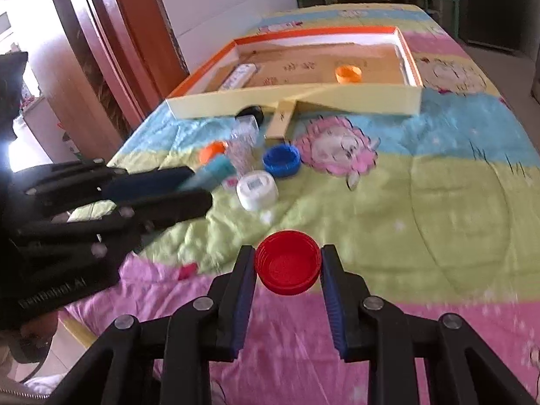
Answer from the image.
For my lab report, what is the width of the white round lid? 1.2 inches
Find the depth of the round red plastic cap located at (288, 261). 4.6 inches
From where the camera stands, is the blue screw cap located at (281, 161) or the shallow cardboard tray closer? the blue screw cap
Give me the direct distance from the shallow cardboard tray located at (293, 94) to the white round lid located at (256, 189). 4.7 inches
